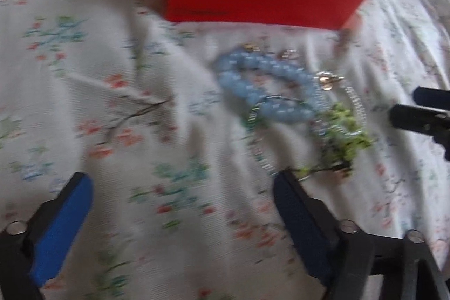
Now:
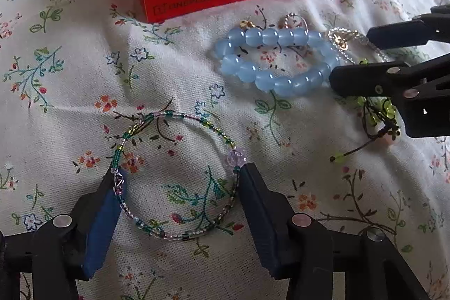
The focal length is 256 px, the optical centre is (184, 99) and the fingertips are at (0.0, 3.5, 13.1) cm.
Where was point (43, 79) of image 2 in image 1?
[62, 45]
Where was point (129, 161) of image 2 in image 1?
[127, 136]
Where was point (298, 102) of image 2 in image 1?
[274, 125]
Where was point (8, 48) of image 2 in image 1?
[33, 6]
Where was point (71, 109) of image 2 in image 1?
[84, 79]
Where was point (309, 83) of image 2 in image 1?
[288, 112]
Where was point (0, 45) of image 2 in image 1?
[25, 1]
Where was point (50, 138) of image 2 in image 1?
[60, 101]
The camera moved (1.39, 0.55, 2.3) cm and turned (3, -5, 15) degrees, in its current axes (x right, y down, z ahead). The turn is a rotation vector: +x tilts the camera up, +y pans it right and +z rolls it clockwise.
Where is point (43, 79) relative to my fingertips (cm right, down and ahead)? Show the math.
In image 1: (62, 45)
Lens distortion: too large to triangulate
Estimated depth ≈ 14.0 cm
Right of the camera ≈ -8.7 cm
Down from the camera ≈ -1.3 cm
Offset = (right, down, depth) − fingertips = (-8.7, -1.3, 14.0) − (0.0, 3.5, 13.1) = (-8.7, -4.8, 0.9) cm
Is that point where the fingertips would close? no
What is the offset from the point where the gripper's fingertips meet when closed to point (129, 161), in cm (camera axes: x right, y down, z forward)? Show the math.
In image 1: (127, 136)
Lens distortion: small
Corrected for the turn = (127, 136) rotated by (-3, 5, -15) degrees = (162, 160)
Disparity in x = 162 − 129 = 33 px
Pixels from centre = 162 − 184 = -22 px
Depth = (focal length × move right − pixels from centre × move ahead) ÷ disparity = (256 × 1.39 − (-22) × 2.3) ÷ 33 = (355.84 − (-50.6)) ÷ 33 = 406.44 ÷ 33 = 12.3 cm
Right of the camera ≈ -2.8 cm
Down from the camera ≈ 3.1 cm
Offset = (right, down, depth) − fingertips = (-2.8, 3.1, 12.3) − (0.0, 3.5, 13.1) = (-2.8, -0.4, -0.8) cm
Is that point where the fingertips would close? maybe
